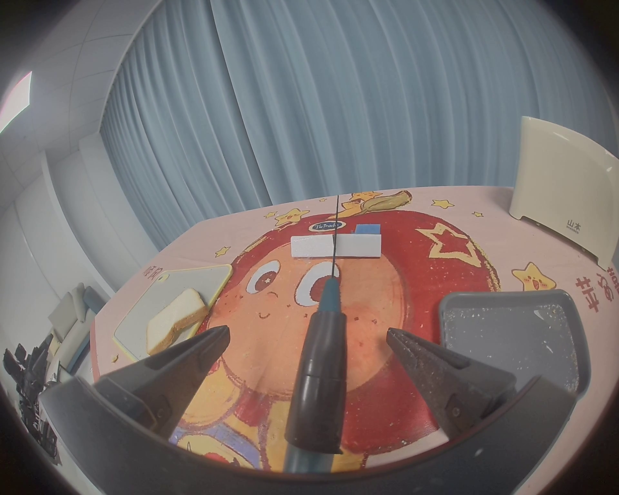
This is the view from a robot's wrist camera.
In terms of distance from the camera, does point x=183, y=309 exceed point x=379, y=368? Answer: yep
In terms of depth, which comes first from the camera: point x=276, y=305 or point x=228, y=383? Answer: point x=228, y=383
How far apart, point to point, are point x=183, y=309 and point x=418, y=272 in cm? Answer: 27.3
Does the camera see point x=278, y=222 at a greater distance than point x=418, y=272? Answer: yep
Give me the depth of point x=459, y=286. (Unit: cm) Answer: 12.1
